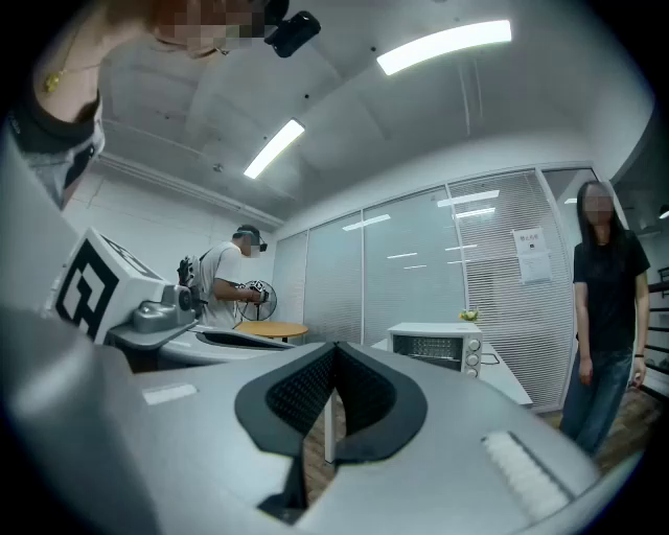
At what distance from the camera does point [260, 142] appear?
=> 2044 mm, roughly.
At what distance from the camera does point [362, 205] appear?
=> 2127 mm, roughly.
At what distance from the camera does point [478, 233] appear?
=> 1170 mm, roughly.
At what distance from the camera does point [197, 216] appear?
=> 2392 mm, roughly.
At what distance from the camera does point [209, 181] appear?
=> 2563 mm, roughly.
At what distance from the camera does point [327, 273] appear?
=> 2290 mm, roughly.
